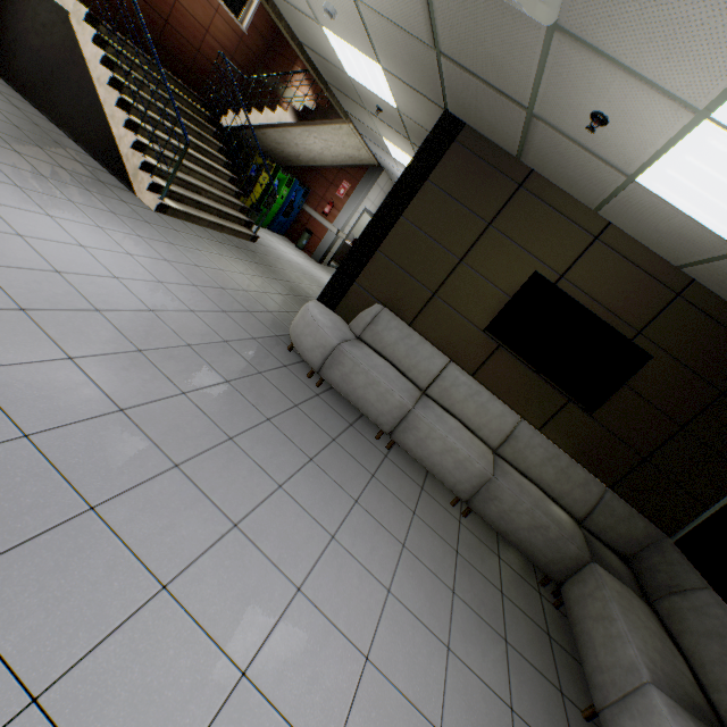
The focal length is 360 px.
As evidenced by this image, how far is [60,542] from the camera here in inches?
59.5

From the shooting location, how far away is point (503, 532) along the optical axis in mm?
3746

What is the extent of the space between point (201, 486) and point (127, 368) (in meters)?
1.06

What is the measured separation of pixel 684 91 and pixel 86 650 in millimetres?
3742

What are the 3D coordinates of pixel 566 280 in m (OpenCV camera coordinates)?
(2.27, -0.93, 4.06)

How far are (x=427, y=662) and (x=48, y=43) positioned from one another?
966cm

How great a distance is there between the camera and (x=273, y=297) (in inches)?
231

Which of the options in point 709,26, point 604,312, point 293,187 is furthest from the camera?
point 293,187

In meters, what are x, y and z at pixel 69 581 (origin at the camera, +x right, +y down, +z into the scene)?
(-1.15, 0.86, 1.43)

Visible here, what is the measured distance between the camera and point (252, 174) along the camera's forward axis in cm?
864

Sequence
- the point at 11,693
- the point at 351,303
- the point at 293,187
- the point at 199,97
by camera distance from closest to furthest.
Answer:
the point at 11,693 < the point at 351,303 < the point at 199,97 < the point at 293,187

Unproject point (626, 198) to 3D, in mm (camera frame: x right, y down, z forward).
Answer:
(2343, -1472, 3238)

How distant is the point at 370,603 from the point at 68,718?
4.93 ft

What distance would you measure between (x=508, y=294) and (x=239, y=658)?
407 centimetres

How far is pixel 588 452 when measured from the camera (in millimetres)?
4219

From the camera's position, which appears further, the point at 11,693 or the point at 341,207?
the point at 341,207

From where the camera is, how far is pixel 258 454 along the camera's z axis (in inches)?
105

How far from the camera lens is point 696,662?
2.77 m

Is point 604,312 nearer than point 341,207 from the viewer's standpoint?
Yes

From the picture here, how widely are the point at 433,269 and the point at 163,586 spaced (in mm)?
3979

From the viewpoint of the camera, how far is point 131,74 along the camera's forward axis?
19.5 ft

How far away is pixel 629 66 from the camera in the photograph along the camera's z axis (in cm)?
204

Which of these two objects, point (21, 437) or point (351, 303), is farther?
point (351, 303)
